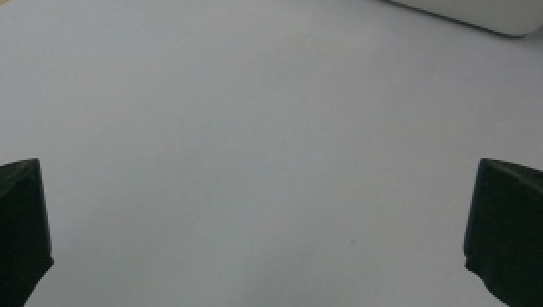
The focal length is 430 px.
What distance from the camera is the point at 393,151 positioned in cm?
25.6

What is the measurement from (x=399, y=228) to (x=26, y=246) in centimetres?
18.2

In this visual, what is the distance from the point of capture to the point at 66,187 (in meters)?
0.224

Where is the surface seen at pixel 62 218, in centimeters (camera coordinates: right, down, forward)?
(-10.7, 3.4, 21.0)

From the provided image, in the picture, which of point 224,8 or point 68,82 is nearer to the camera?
point 68,82

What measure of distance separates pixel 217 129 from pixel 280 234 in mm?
81

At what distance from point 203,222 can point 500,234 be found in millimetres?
148

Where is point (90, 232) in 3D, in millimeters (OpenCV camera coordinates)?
(-90, 40, 206)

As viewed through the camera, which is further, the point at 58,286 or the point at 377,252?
the point at 377,252

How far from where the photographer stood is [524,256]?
8.7 cm

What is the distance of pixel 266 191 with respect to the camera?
0.231m

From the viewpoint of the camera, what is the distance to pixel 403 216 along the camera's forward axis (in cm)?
22.5

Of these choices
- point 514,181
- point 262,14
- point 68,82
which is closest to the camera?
point 514,181

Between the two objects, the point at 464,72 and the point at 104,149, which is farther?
the point at 464,72

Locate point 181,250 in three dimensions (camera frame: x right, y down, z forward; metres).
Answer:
(-0.043, 0.046, 0.203)

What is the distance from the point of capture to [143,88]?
28.5cm

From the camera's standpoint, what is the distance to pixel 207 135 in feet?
0.842

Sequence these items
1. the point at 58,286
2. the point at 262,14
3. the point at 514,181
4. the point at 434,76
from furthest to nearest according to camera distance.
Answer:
the point at 262,14
the point at 434,76
the point at 58,286
the point at 514,181

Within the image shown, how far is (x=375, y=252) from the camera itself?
0.691ft

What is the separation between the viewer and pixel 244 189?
0.759 ft

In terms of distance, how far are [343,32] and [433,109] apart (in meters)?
0.099

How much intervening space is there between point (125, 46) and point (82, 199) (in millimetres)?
145

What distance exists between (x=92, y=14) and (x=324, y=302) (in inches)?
11.65
